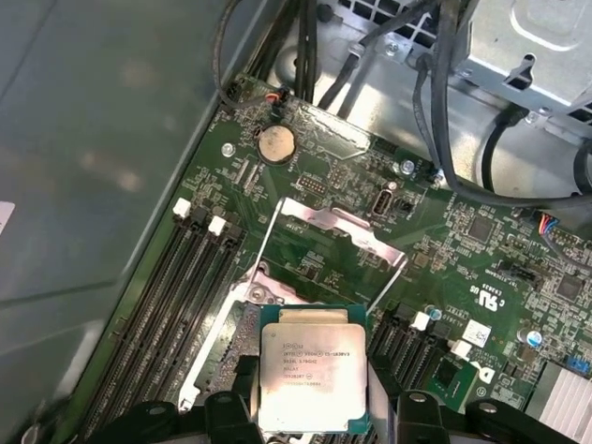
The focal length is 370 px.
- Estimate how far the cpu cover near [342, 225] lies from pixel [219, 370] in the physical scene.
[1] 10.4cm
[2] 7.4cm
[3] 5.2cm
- [1]
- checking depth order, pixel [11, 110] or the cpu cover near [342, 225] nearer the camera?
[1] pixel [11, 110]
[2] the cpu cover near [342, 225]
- [1]
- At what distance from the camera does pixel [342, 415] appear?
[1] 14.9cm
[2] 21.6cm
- [1]
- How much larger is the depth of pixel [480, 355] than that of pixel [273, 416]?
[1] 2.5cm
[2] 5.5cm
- [2]
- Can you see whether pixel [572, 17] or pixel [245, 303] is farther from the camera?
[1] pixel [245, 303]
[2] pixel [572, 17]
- [1]
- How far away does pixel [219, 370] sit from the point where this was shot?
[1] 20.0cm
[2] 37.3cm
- [1]
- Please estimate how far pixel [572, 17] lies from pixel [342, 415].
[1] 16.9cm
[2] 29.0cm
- [1]
